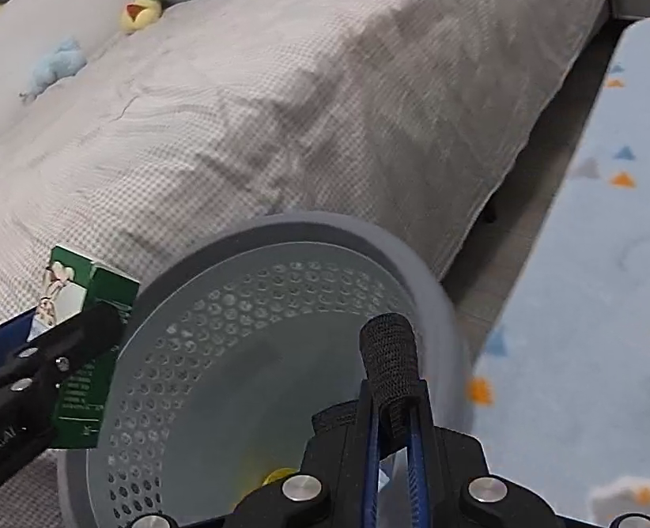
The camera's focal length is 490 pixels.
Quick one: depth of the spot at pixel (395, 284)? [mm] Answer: about 270mm
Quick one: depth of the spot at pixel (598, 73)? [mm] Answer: about 1085mm
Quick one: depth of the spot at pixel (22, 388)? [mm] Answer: about 112mm
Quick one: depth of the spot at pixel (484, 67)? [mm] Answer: about 661mm
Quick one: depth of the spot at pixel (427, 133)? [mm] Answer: about 607mm
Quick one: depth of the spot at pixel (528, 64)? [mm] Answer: about 744mm
